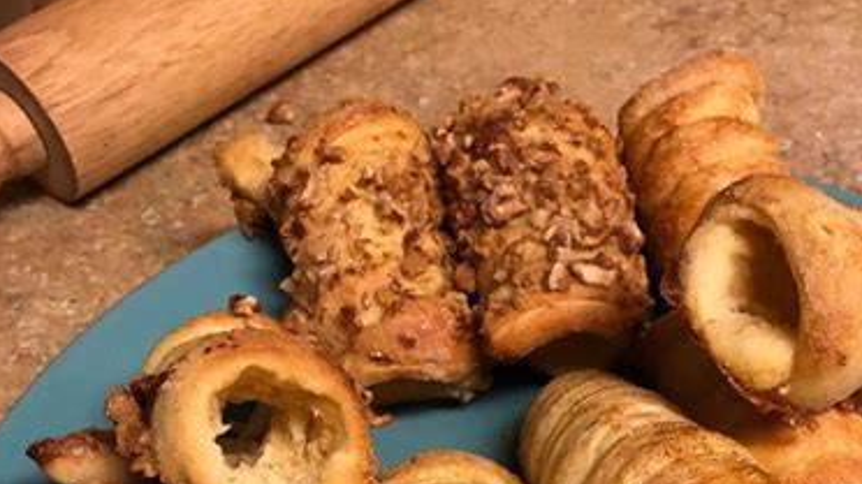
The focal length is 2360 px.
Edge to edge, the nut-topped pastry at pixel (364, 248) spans 4 cm.
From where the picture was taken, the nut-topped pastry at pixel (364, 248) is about 56 cm away.
